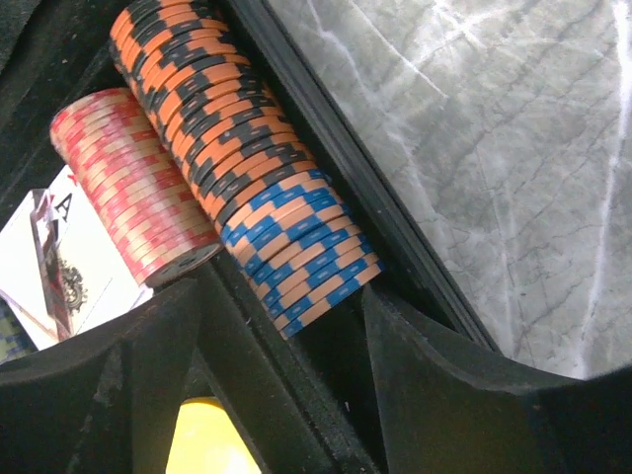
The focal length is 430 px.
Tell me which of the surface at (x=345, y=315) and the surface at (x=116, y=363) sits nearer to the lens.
the surface at (x=116, y=363)
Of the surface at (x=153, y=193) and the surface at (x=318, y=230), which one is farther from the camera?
the surface at (x=153, y=193)
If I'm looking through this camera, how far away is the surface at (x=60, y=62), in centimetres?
15.0 centimetres
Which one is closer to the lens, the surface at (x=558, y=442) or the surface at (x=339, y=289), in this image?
the surface at (x=558, y=442)
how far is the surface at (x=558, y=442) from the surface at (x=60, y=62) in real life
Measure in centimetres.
17.9 centimetres
